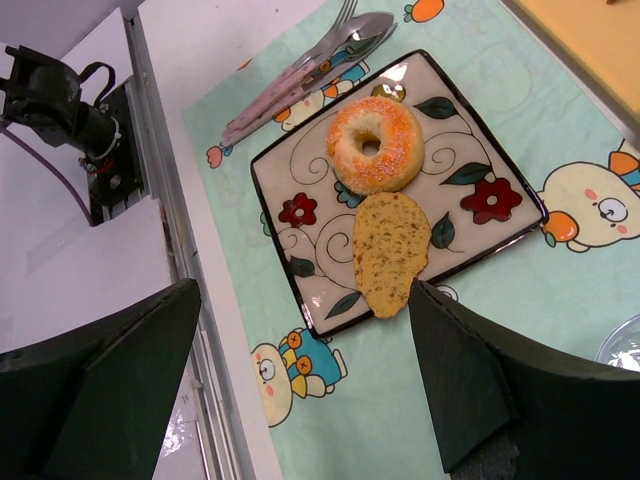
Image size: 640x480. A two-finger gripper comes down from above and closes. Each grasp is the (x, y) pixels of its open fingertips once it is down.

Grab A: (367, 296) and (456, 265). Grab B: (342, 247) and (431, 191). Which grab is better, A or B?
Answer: B

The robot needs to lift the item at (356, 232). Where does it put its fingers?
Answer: [[343, 219], [437, 187]]

